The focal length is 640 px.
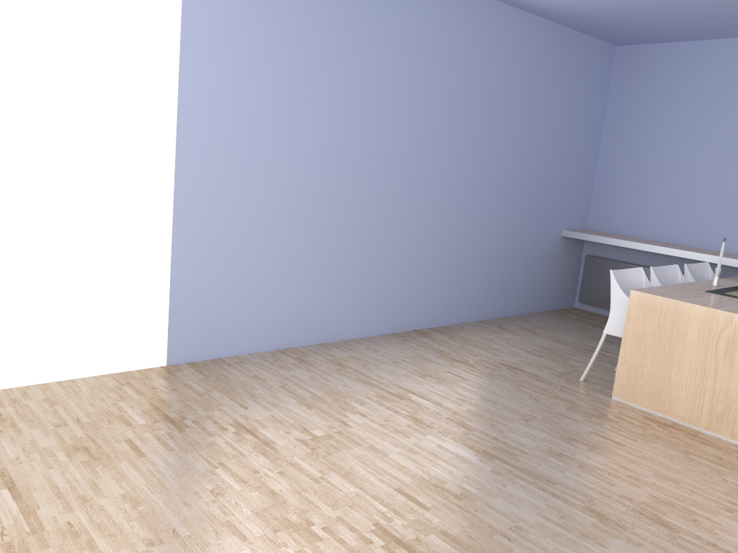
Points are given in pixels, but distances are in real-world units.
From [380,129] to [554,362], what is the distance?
215 cm

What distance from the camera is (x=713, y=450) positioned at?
344cm

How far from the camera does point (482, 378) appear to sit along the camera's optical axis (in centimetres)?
424

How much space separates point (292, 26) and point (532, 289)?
3559 millimetres

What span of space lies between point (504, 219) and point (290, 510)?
392cm

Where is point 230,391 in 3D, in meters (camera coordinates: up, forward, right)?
(-0.65, 3.59, -0.78)

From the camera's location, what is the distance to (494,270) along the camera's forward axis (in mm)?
5837

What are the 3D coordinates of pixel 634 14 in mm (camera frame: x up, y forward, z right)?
(2104, 5120, 2127)

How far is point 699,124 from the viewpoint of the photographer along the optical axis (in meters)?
5.84

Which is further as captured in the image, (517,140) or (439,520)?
(517,140)

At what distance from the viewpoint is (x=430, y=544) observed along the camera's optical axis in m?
2.34

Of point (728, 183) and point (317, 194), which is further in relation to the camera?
point (728, 183)

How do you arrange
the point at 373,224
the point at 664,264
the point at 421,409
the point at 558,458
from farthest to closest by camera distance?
1. the point at 664,264
2. the point at 373,224
3. the point at 421,409
4. the point at 558,458

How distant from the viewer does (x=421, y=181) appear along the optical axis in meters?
4.99

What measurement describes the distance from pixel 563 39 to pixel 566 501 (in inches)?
176

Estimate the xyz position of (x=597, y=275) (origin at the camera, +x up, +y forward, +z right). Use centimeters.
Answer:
(1, 658, 235)

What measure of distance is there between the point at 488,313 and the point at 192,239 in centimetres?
306

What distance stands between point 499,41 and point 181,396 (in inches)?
148

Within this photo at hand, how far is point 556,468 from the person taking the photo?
3046 millimetres

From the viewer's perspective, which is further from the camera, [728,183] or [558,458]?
[728,183]

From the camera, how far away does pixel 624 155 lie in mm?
6384

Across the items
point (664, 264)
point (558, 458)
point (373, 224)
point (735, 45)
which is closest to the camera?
point (558, 458)

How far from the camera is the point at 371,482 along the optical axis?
2738mm
